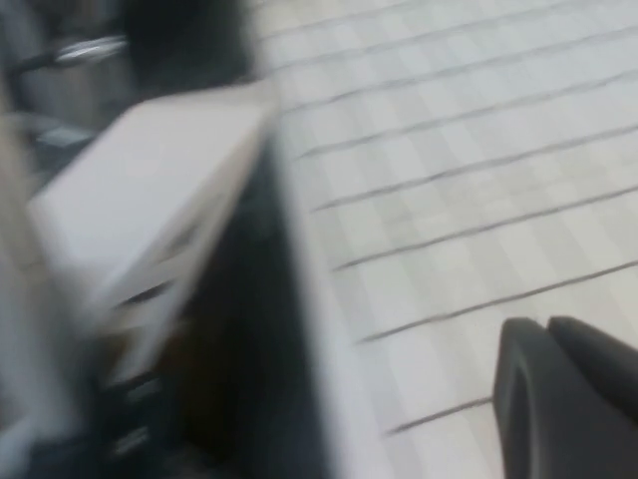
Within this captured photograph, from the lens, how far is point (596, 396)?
8.5cm

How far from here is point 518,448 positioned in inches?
4.08

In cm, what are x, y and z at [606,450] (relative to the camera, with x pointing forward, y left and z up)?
(7.1, -3.5, -2.4)

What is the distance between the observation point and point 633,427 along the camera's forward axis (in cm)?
7.7

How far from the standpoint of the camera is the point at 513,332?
109 mm

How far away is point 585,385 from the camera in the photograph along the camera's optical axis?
88 mm

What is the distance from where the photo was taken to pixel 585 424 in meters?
0.077

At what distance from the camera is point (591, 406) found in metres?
0.082

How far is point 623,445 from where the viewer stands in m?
0.072

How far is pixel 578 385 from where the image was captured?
87mm

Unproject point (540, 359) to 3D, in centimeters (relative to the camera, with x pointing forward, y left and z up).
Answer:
(9.5, -3.6, -1.8)
